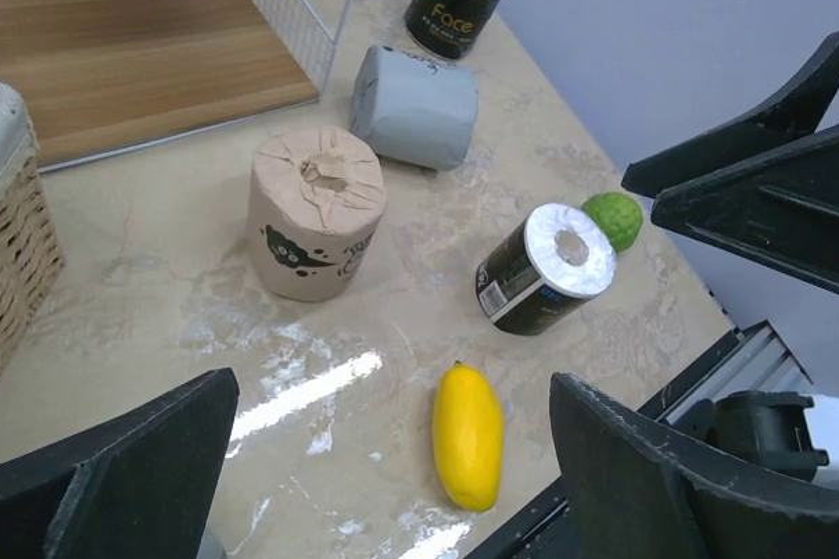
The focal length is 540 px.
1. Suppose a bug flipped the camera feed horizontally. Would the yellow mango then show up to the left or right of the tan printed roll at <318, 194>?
left
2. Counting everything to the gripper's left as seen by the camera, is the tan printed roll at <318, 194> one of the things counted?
yes
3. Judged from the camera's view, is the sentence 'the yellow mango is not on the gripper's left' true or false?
true
